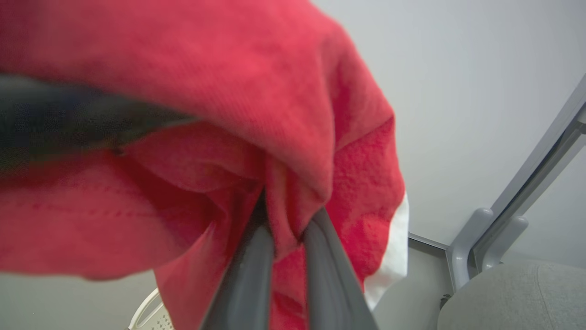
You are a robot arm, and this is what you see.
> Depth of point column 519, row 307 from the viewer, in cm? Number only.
27.3
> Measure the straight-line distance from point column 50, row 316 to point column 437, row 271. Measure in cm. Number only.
101.1
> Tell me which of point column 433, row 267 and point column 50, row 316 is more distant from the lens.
point column 433, row 267
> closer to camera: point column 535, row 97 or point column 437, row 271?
point column 535, row 97
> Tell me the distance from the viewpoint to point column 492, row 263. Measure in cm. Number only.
58.5
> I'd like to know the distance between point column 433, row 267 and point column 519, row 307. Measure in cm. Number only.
43.1
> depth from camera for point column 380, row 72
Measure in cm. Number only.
48.6
